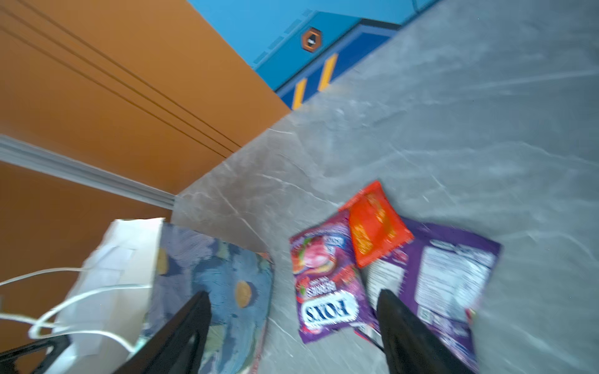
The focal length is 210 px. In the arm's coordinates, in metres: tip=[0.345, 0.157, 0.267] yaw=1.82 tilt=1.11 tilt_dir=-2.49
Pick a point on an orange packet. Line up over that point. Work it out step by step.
Orange packet: pixel (379, 230)
Going straight down, the gripper lands at: (413, 302)
Gap right in the image ≈ -0.018 m
Gap up in the image ≈ 0.086 m
Image right, in the arm's axes = (cos(yaw), sin(yaw)) = (cos(1.82), sin(1.82)) = (-0.247, 0.969)
Image up, in the arm's axes = (-sin(yaw), cos(yaw)) = (-0.969, -0.247)
Move = gap right * image right + gap up * image up = -0.018 * (-0.247, 0.969) + 0.086 * (-0.969, -0.247) = (-0.079, -0.039) m
New position = tip + move = (0.345, 0.157) + (-0.079, -0.039) = (0.266, 0.118) m
Distance to move = sqrt((-0.079)^2 + (-0.039)^2) = 0.088 m
Lined up before moving (within 0.02 m)? 0.088 >= 0.02, so no
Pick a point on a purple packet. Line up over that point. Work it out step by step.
Purple packet: pixel (333, 307)
Going straight down, the gripper lands at: (413, 302)
Gap right in the image ≈ -0.098 m
Gap up in the image ≈ -0.004 m
Image right, in the arm's axes = (cos(yaw), sin(yaw)) = (cos(1.82), sin(1.82)) = (-0.247, 0.969)
Image up, in the arm's axes = (-sin(yaw), cos(yaw)) = (-0.969, -0.247)
Move = gap right * image right + gap up * image up = -0.098 * (-0.247, 0.969) + (-0.004) * (-0.969, -0.247) = (0.028, -0.094) m
New position = tip + move = (0.345, 0.157) + (0.028, -0.094) = (0.373, 0.063) m
Distance to move = sqrt(0.028^2 + (-0.094)^2) = 0.098 m
Lined up before moving (within 0.02 m)? 0.098 >= 0.02, so no
